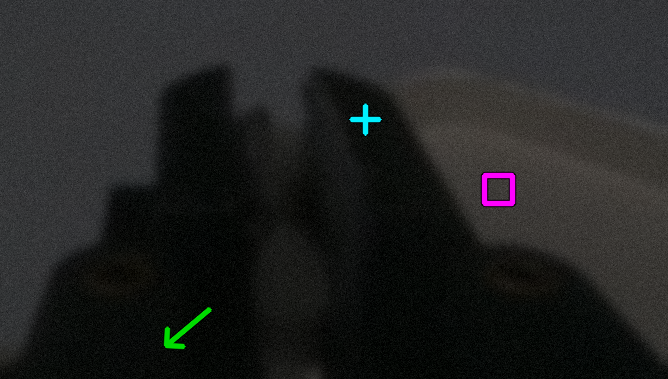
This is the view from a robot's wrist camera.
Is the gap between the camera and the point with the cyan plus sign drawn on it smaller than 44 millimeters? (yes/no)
No.
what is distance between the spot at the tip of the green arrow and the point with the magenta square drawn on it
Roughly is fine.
~208 millimeters.
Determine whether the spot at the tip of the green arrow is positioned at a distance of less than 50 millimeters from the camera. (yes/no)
No.
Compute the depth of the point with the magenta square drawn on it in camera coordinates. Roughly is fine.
~262 millimeters.
